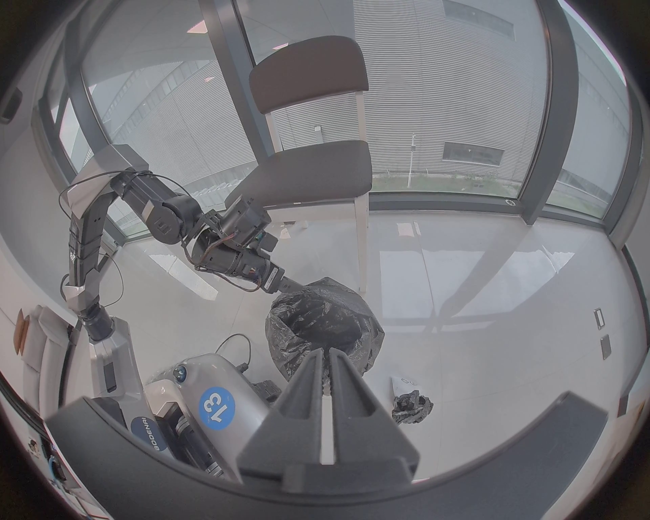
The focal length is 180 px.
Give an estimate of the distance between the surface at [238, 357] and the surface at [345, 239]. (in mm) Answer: 700 mm or so.
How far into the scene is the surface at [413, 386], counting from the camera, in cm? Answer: Depth: 41.4 cm.
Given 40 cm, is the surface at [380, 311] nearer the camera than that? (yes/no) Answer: no
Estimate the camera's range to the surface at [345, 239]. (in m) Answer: Estimated at 0.855 m.
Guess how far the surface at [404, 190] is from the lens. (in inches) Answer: The camera is 35.1 in from the surface at [404, 190].
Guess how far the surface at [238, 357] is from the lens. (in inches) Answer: It's 23.0 in away.
